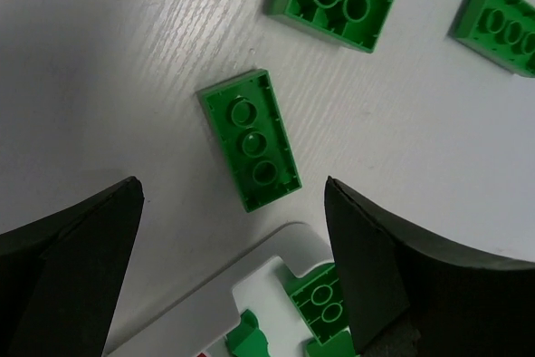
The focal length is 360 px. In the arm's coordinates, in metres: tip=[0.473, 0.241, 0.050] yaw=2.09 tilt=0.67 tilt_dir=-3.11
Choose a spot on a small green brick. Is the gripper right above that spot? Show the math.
Small green brick: at (497, 25)
Where the gripper would land: (213, 160)
Error right in the image ≈ 0.160 m
Error up in the image ≈ 0.065 m
Image right, in the arm's axes = (cos(yaw), sin(yaw)) = (cos(2.09), sin(2.09)) = (-0.496, 0.868)
Image up, in the arm's axes = (-sin(yaw), cos(yaw)) = (-0.868, -0.496)
Move = error right × image right + error up × image up = 0.160 × (-0.496, 0.868) + 0.065 × (-0.868, -0.496) = (-0.136, 0.107) m
Goal = tip + move = (0.473, 0.241) + (-0.136, 0.107) = (0.337, 0.348) m
Length of the move = √((-0.136)² + 0.107²) = 0.173 m
Lined up (within 0.02 m)? 0.173 ≥ 0.02, so no
